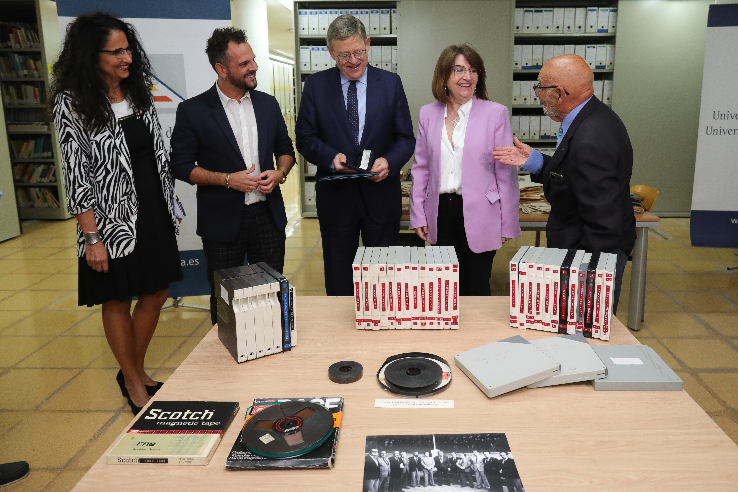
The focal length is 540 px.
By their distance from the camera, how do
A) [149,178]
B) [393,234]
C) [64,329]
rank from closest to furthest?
[149,178]
[393,234]
[64,329]

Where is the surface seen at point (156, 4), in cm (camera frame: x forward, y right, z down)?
(355, -139, -158)

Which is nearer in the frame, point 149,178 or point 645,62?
point 149,178

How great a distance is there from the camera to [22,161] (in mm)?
7367

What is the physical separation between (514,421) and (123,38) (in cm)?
222

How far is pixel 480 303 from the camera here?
7.38ft

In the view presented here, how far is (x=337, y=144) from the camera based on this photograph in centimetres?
290

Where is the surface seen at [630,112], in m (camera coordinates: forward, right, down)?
(6.83, 3.29, -1.68)

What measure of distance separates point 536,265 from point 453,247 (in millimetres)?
336

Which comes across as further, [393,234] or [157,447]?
[393,234]

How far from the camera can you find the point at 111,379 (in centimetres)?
318

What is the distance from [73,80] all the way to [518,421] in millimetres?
2163

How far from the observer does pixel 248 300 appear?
1775mm

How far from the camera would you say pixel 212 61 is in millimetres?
2711

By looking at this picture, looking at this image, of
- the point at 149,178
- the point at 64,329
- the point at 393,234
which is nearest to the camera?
the point at 149,178

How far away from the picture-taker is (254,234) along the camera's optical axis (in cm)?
288

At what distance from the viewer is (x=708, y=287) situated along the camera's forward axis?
4555 mm

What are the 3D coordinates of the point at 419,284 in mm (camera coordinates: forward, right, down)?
(1965, 184, 139)

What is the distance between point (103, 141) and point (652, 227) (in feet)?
10.4

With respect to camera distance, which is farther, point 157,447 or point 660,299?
point 660,299

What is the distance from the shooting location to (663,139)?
22.6 ft

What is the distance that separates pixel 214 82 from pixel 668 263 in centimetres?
442

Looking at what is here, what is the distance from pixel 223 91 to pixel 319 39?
468 cm
